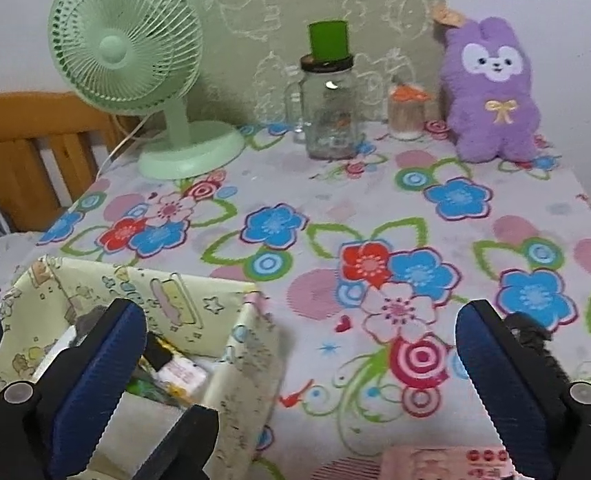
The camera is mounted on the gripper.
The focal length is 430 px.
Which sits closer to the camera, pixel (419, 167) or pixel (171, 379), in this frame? pixel (171, 379)
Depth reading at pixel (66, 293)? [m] about 0.32 metres
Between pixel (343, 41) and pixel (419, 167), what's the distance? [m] about 0.19 metres
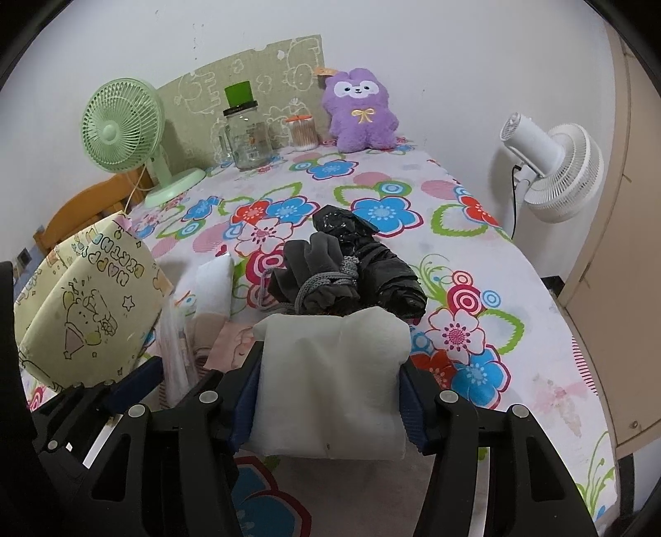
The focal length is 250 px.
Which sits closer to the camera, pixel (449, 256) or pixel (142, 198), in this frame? pixel (449, 256)
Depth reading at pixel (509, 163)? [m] about 0.55 metres
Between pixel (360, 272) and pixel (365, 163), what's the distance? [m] about 0.30 metres
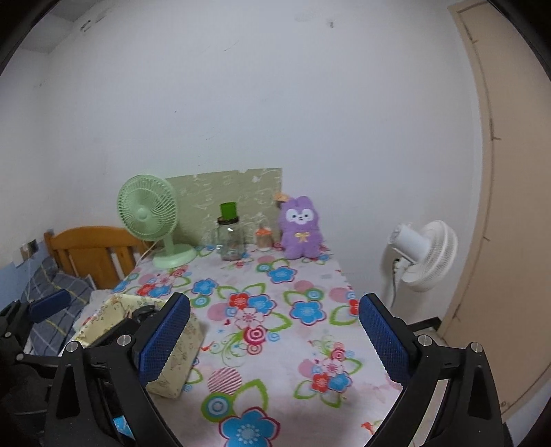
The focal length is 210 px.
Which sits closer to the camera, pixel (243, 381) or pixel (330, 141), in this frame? pixel (243, 381)
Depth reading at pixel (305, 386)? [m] about 0.27 metres
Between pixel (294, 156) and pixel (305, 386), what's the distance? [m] about 0.68 metres
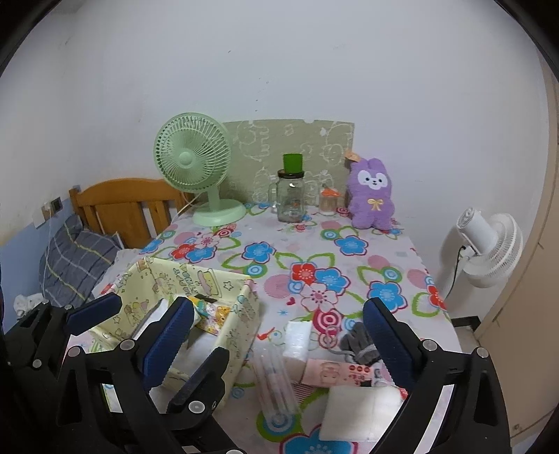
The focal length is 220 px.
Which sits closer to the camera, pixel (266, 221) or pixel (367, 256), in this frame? pixel (367, 256)
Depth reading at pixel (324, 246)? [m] about 0.50 metres
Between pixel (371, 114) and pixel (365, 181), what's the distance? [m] about 0.22 metres
